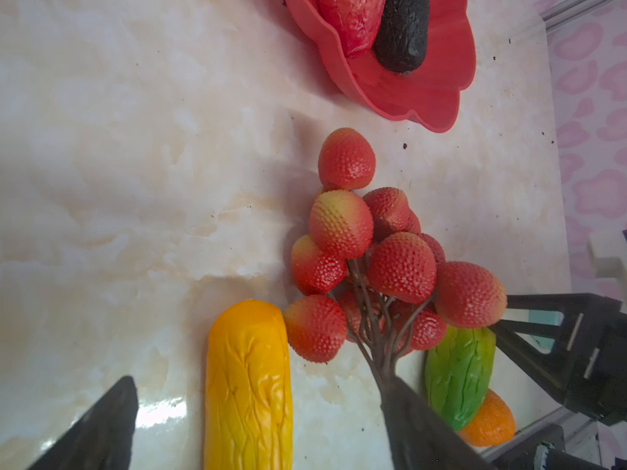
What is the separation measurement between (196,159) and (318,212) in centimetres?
7.9

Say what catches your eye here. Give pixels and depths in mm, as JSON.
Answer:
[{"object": "yellow-orange fruit", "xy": [249, 395], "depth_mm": 143}]

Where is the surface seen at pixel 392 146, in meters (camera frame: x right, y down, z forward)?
(0.074, -0.082, 0.310)

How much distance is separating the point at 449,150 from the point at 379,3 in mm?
200

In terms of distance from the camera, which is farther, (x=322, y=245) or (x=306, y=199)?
(x=306, y=199)

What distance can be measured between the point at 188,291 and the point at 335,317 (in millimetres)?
85

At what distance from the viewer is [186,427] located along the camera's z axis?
0.159 m

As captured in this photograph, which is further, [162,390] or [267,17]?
[267,17]

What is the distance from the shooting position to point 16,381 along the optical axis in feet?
0.361

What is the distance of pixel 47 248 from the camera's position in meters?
0.119

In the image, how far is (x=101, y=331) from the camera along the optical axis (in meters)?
0.133

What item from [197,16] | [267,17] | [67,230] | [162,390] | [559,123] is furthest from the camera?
[559,123]

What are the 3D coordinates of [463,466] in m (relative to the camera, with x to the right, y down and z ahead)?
(0.029, 0.044, 0.069)

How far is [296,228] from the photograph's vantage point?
0.725ft

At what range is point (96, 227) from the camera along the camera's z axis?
0.133m

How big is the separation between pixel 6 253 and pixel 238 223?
0.382 ft

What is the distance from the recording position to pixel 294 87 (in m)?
0.228

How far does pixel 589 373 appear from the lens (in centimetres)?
25.5
